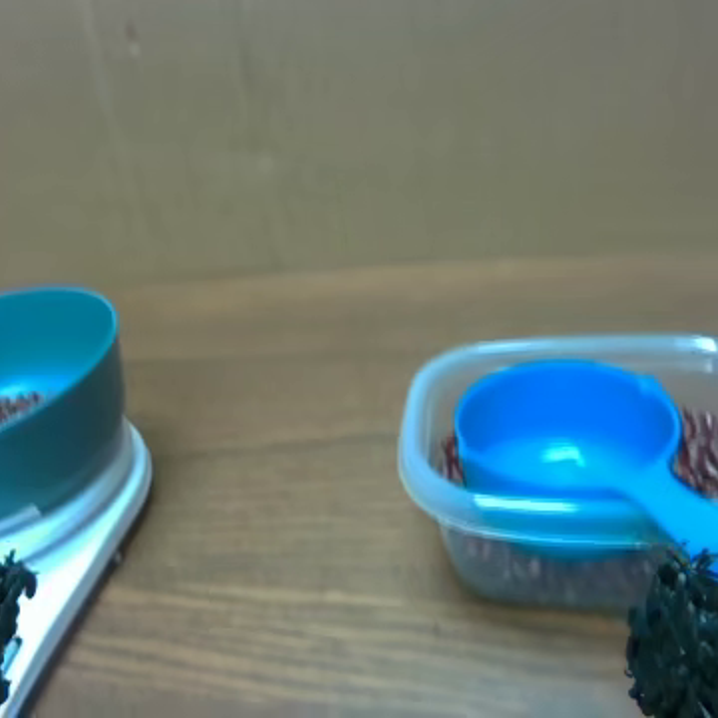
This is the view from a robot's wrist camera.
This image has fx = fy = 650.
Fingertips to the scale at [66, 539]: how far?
0.262 metres, roughly.
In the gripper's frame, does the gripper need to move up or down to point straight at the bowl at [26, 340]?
For pointing at the bowl at [26, 340], the required vertical shift in the end effector's frame is down.
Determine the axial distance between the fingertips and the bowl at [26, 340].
Approximately 0.290 metres.
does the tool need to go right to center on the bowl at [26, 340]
No
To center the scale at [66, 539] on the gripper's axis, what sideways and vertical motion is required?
The gripper should go 0.132 metres left and 0.142 metres down.
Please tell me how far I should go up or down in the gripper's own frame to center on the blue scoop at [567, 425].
Move the gripper 0.085 metres down.
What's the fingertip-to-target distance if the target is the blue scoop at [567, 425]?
About 0.237 metres.
